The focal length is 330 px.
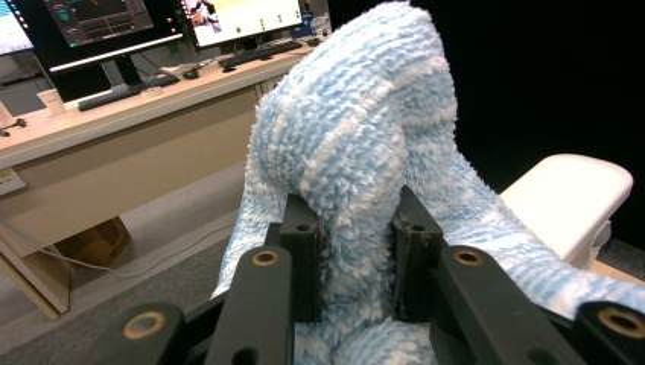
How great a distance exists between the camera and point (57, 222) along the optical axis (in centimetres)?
128.0

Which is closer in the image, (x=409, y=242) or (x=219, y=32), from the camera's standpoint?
(x=409, y=242)

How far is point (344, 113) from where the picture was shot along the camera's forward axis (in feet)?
0.289

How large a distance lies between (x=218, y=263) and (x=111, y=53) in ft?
3.549

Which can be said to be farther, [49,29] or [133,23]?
[133,23]

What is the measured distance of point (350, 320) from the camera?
9.1 centimetres

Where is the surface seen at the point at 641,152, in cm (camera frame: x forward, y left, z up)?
(86.8, -84.4, 8.1)

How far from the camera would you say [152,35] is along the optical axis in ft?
5.152

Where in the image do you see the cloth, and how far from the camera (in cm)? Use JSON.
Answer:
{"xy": [358, 137], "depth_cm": 8.6}

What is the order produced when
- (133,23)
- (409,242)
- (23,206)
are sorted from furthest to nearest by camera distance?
(133,23)
(23,206)
(409,242)

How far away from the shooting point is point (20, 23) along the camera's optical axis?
131.1 centimetres

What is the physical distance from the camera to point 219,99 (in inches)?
57.42

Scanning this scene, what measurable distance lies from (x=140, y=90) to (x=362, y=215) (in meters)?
1.669

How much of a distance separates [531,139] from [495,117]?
14.0cm

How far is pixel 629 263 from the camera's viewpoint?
1.160 m

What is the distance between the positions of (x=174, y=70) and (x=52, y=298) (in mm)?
1158

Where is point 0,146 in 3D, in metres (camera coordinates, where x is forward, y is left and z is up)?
(1.127, 1.105, 0.125)

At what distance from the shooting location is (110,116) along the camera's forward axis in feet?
4.060
